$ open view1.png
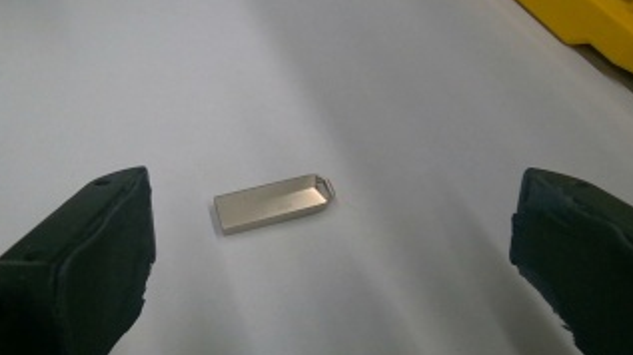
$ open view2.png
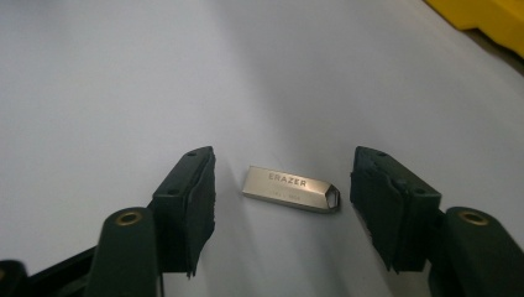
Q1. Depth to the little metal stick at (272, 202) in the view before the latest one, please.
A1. 142 mm

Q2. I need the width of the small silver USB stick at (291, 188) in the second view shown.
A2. 13 mm

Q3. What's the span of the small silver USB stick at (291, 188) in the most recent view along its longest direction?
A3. 39 mm

